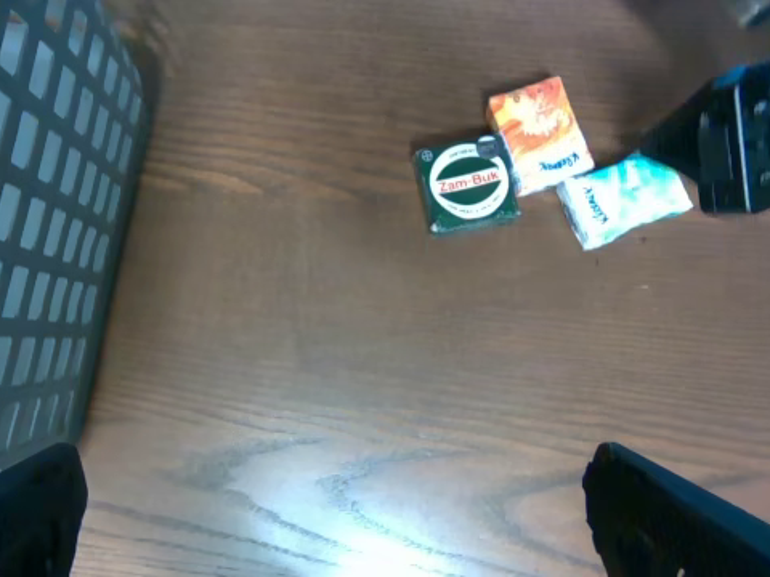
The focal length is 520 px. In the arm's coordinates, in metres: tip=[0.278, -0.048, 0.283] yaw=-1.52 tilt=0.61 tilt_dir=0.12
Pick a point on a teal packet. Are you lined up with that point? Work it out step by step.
Teal packet: at (626, 194)
Going straight down, the gripper lands at: (346, 393)
Gap right in the image ~ 0.191 m
Gap up in the image ~ 0.137 m
Image right, in the arm's axes = (cos(yaw), sin(yaw)) = (cos(-1.52), sin(-1.52)) = (0.051, -0.999)
Image up, in the arm's axes = (-sin(yaw), cos(yaw)) = (0.999, 0.051)
Move = gap right * image right + gap up * image up = 0.191 * (0.051, -0.999) + 0.137 * (0.999, 0.051) = (0.147, -0.184) m
Target = tip + move = (0.278, -0.048) + (0.147, -0.184) = (0.425, -0.232) m
Length of the move = sqrt(0.147**2 + (-0.184)**2) = 0.236 m
Lined up (within 0.02 m)? 0.236 >= 0.02, so no
